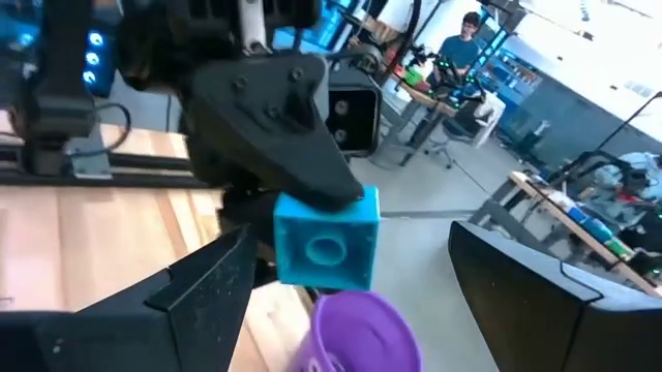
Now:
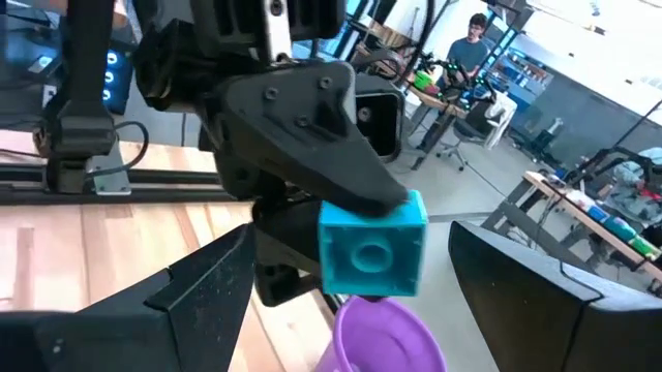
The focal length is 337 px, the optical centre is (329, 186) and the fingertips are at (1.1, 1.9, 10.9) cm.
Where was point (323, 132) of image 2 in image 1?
[292, 124]
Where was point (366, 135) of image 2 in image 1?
[342, 129]
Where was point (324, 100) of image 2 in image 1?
[295, 92]
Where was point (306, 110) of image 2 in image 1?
[277, 100]
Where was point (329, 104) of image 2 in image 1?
[299, 96]
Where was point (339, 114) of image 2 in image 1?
[309, 106]
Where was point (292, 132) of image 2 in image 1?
[260, 122]
